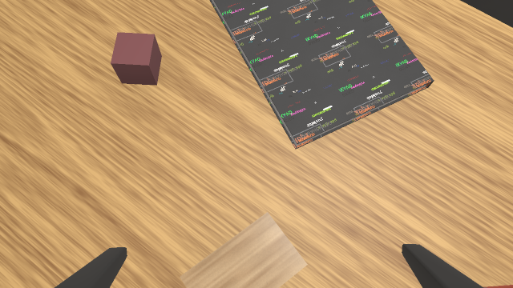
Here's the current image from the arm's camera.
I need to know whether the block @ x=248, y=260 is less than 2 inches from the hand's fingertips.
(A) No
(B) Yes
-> (A)
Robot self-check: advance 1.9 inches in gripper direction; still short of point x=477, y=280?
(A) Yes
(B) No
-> (A)
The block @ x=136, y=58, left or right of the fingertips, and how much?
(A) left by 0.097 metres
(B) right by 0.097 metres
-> (A)
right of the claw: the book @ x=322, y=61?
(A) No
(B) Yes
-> (B)
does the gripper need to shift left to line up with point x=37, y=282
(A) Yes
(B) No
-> (A)
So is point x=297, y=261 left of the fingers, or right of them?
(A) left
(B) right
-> (B)
